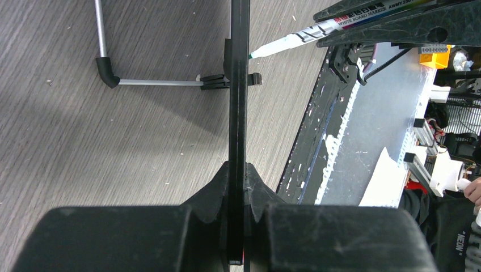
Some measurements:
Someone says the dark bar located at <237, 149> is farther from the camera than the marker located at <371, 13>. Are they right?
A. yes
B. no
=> B
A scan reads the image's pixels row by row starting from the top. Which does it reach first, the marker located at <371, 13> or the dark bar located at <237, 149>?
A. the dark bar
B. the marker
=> B
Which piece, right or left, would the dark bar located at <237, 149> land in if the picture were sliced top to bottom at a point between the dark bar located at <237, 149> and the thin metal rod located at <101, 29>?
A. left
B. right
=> B
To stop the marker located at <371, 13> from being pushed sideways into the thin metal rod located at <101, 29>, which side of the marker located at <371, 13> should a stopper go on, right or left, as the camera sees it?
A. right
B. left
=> B
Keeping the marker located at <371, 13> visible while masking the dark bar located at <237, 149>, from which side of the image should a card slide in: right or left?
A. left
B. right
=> A
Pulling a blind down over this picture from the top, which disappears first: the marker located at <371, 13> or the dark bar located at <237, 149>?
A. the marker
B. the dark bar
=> A
